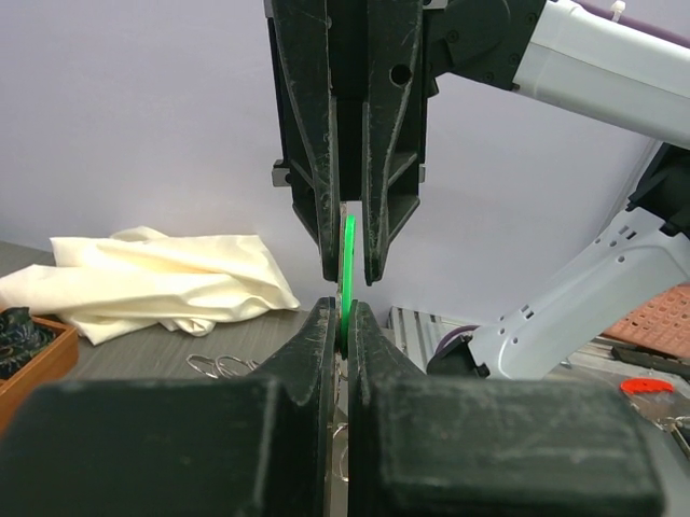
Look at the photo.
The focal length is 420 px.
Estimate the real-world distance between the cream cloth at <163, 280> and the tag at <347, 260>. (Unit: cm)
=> Roughly 47.5 cm.
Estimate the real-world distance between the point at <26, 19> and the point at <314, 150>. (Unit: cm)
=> Roughly 65.5 cm.
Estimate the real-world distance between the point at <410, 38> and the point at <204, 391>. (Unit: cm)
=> Roughly 16.5 cm.
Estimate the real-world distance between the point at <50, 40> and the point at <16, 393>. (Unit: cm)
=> Roughly 48.1 cm.
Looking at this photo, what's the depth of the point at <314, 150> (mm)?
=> Close to 160 mm.
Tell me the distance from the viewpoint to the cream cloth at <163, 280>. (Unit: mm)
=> Looks like 552 mm.
